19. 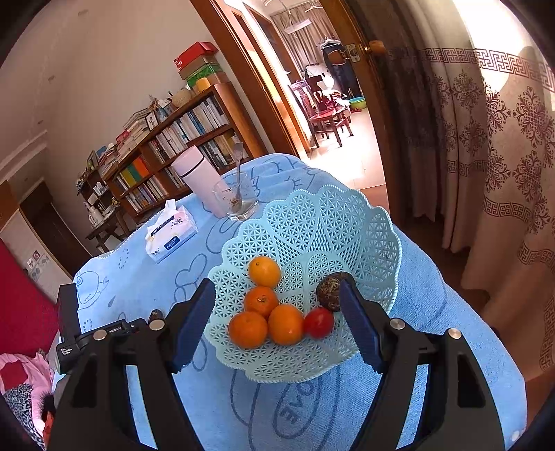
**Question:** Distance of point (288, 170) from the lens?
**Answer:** ~45.5 cm

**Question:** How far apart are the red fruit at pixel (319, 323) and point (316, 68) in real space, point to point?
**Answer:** ~503.2 cm

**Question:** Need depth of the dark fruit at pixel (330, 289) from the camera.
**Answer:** ~18.5 cm

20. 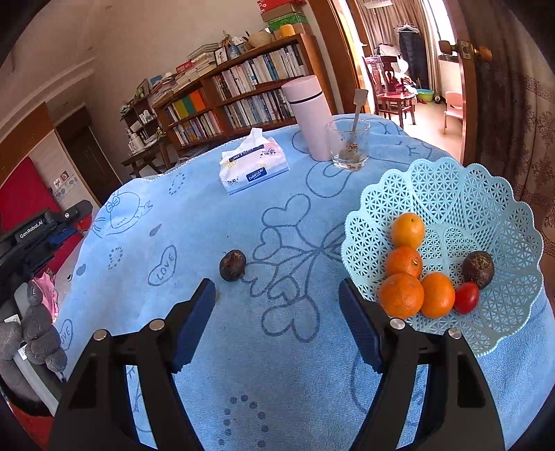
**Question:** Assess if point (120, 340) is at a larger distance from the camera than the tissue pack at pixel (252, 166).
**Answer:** No

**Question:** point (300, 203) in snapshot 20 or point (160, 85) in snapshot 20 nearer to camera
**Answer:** Point (300, 203) in snapshot 20

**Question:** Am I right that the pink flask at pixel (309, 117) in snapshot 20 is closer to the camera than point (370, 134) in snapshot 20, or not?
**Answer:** Yes

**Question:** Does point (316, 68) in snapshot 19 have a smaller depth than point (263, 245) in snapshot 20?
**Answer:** No

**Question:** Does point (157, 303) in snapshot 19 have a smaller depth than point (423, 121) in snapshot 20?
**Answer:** Yes

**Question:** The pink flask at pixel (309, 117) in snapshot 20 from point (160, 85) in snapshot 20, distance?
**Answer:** ~185.1 cm

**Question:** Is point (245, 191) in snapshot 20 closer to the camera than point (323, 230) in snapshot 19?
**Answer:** No

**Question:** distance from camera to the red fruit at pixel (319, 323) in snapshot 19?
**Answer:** ~17.1 cm

